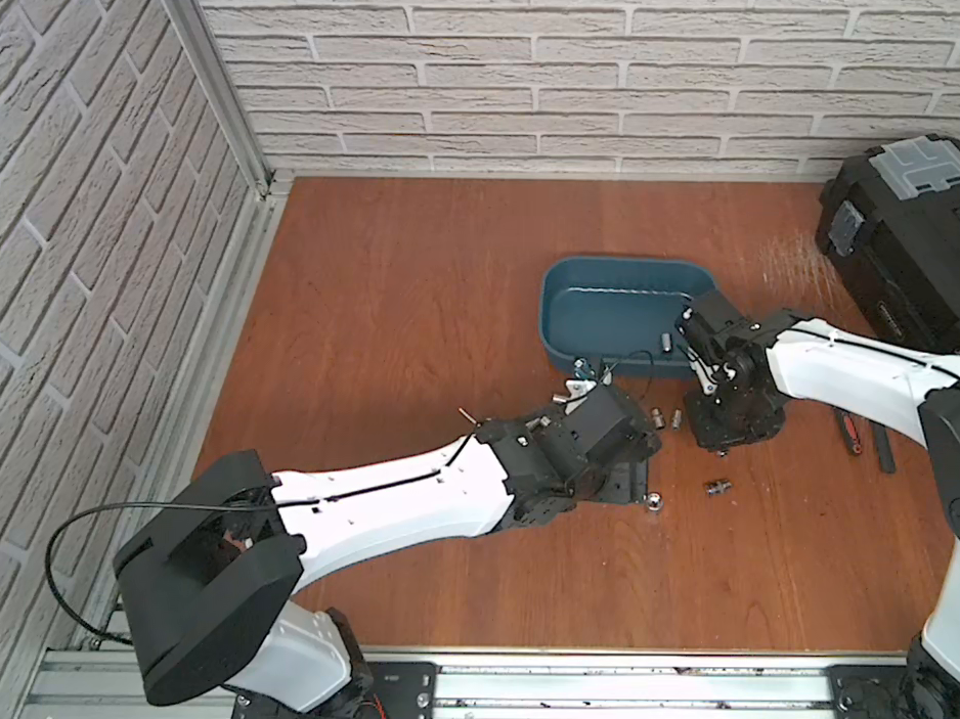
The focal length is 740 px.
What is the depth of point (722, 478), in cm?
91.2
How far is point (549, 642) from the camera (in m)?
0.79
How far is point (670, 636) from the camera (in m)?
0.80
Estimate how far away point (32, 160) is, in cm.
73.8
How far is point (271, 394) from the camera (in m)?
0.98
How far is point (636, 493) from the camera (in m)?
0.74
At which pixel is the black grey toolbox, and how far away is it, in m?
(915, 228), 0.954 m
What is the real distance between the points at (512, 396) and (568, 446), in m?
0.34
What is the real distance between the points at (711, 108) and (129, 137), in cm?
80.9
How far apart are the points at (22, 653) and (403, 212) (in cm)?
70.0
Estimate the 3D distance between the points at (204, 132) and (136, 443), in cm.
44.9
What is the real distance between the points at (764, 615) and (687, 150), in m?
0.70
